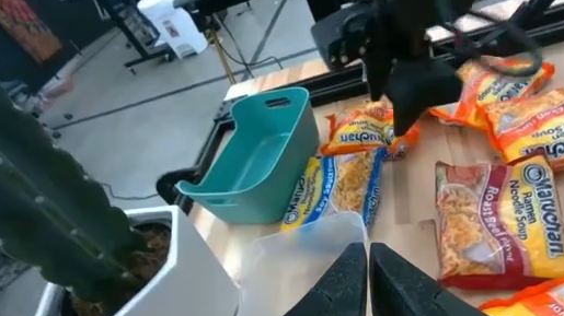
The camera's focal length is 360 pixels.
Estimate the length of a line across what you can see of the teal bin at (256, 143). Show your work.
Physical size ≈ 21.4 cm
Edges: (218, 217), (307, 91)
Size in the image = √((307 − 218)² + (217 − 91)²) = 154 px
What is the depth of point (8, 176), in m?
0.205
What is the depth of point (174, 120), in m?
2.963
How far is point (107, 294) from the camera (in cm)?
27.8
